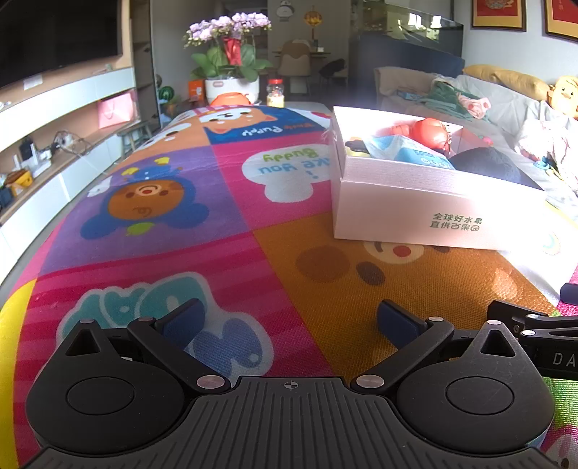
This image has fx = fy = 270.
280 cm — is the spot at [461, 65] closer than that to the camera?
yes
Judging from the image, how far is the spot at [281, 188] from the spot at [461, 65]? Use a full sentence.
The distance of the spot at [281, 188] from the spot at [461, 65] is about 236.4 cm.
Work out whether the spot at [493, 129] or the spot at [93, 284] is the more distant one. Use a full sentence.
Of the spot at [493, 129] and the spot at [93, 284], the more distant from the viewpoint is the spot at [493, 129].
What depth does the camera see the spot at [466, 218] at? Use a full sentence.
The spot at [466, 218] is at a depth of 17.7 cm.
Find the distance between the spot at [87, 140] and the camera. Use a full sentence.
Along the camera's viewing axis, the spot at [87, 140] is 151.1 cm out.
